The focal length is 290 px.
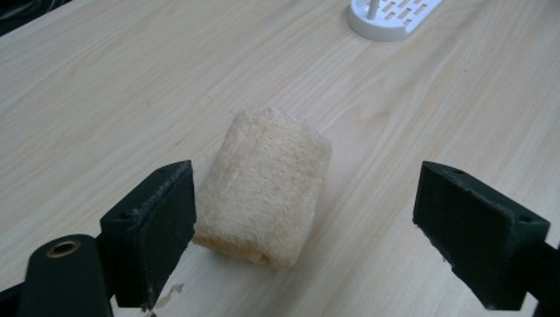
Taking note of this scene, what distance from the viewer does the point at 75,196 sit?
0.669 feet

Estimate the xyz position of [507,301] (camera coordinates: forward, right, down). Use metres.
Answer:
(0.066, 0.053, 0.033)

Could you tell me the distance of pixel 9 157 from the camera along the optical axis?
223 millimetres

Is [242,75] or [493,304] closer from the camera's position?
[493,304]

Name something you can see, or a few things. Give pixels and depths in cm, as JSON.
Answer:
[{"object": "tan loofah-like sponge roll", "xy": [264, 186], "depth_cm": 13.7}, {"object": "white slotted rack", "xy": [388, 15], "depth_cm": 28.4}]

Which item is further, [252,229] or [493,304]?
[252,229]

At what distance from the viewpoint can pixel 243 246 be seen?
0.125 metres

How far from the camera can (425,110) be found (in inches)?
8.90

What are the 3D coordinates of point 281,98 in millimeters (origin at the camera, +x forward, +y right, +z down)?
(240, 1, -50)

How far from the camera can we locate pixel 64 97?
252mm

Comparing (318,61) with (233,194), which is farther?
(318,61)

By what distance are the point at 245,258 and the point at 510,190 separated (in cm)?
17.9

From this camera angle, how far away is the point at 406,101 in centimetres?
23.2

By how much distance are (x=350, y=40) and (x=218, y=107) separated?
0.142 metres

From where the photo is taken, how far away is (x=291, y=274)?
171 millimetres

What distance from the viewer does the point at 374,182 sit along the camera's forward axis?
0.647 feet

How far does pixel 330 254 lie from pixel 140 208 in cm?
13.5

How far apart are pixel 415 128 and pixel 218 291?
17.9 cm
